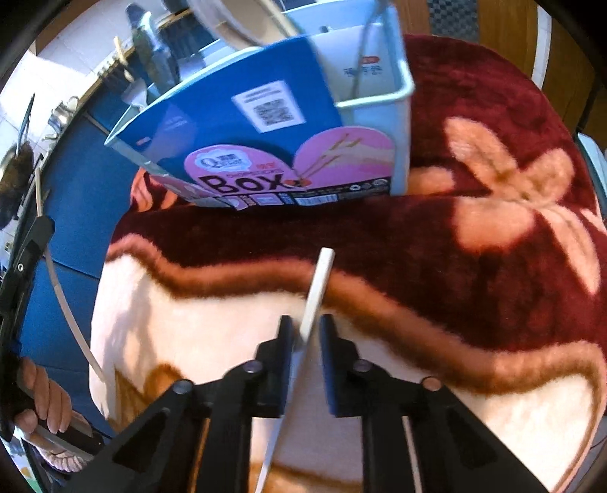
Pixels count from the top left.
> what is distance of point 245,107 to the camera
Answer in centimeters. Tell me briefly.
Close to 7.3 cm.
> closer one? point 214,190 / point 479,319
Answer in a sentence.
Point 479,319 is closest.
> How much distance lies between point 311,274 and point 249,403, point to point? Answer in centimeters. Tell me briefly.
About 8.2 cm apart.
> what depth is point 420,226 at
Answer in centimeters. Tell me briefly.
Estimated at 12.0 cm.
